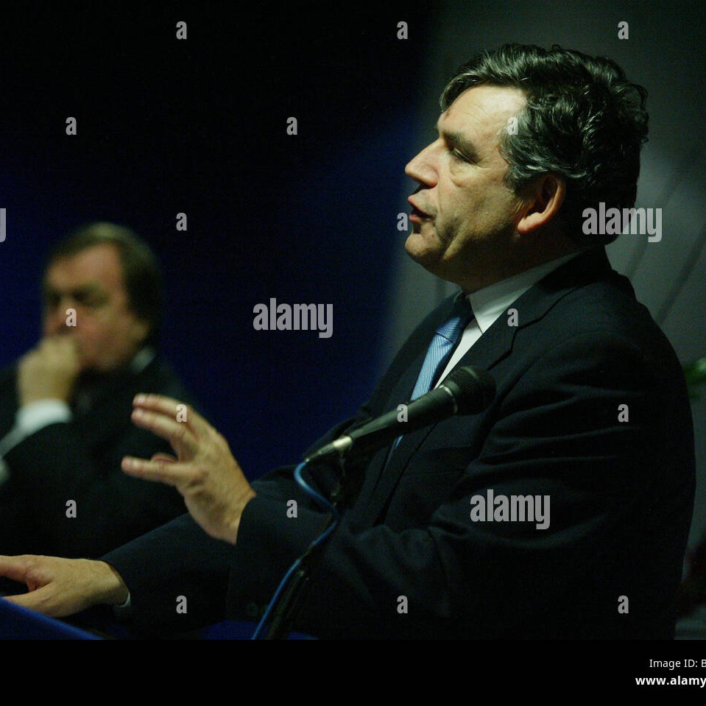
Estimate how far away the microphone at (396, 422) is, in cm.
210.0
